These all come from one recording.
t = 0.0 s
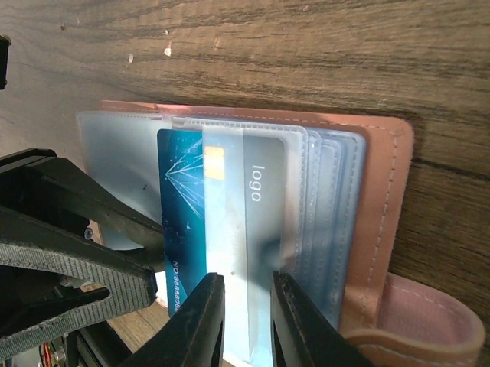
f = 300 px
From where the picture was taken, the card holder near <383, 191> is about 2.9 inches away.
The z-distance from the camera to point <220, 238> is 4.1 inches.
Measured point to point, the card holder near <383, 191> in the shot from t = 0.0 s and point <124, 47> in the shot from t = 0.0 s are 5.7 inches apart.
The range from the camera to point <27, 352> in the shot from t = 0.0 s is 19.6 inches.
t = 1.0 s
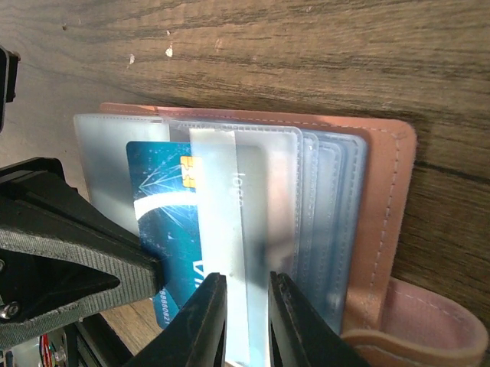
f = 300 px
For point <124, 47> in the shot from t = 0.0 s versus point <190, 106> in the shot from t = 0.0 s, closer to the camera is point <190, 106> in the shot from t = 0.0 s.
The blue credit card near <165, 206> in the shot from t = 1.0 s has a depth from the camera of 4.3 inches.
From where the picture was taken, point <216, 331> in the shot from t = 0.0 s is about 3.3 inches away.
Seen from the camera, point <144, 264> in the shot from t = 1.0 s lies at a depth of 4.6 inches.
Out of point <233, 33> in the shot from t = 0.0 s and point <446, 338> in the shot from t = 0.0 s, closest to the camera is point <446, 338> in the shot from t = 0.0 s.
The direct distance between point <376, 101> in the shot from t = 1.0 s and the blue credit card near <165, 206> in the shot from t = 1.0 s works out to 3.0 inches.
